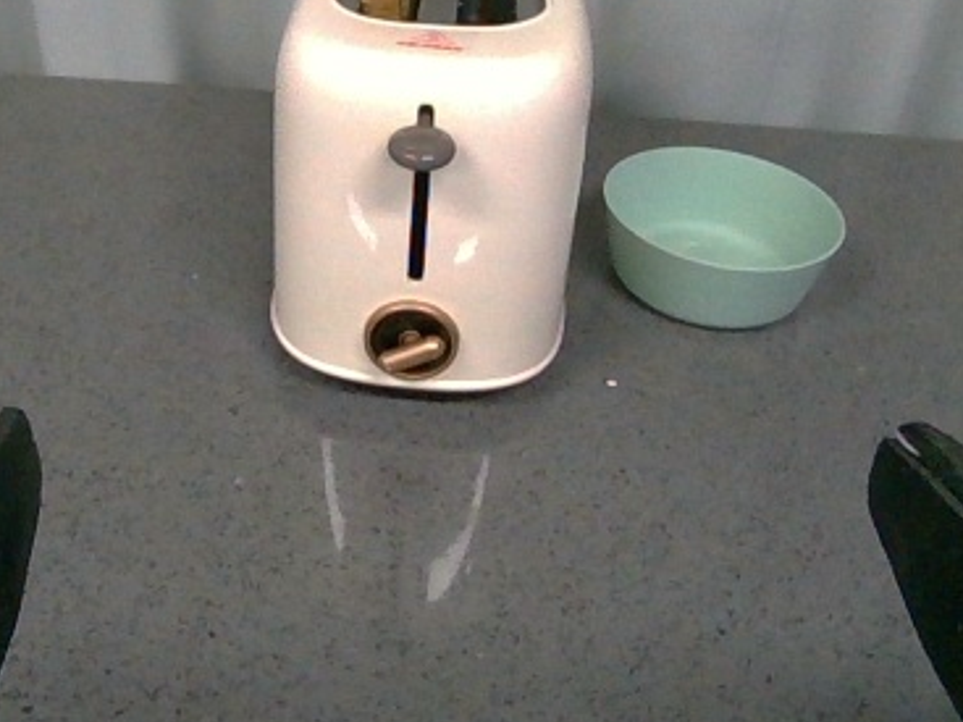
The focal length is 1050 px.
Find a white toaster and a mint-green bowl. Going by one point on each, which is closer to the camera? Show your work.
White toaster: at (434, 132), depth ~ 37.3 cm
Mint-green bowl: at (725, 237), depth ~ 58.1 cm
Comparison: 37.3 < 58.1
Closer to the camera: white toaster
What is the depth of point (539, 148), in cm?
39.1
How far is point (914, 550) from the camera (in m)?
0.094
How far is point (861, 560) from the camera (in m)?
0.393
